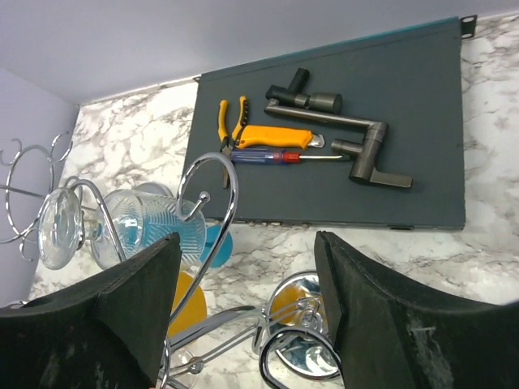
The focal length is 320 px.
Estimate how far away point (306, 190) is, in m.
0.463
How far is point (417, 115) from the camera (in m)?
0.417
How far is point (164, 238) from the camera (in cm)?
13.2
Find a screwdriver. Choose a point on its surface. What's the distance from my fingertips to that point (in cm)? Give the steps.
Where the fingertips would meet: pixel (249, 238), depth ~ 14.9 cm
Screwdriver: pixel (244, 156), depth ~ 51.1 cm
Forward = object depth - fingertip depth = 51.1 - 14.9 = 36.2 cm
Right of the fingertips ~ -2.2 cm
Down from the fingertips ~ -8.5 cm
Distance = sqrt(forward**2 + right**2 + down**2) = sqrt(36.2**2 + (-2.2)**2 + (-8.5)**2) = 37.2 cm
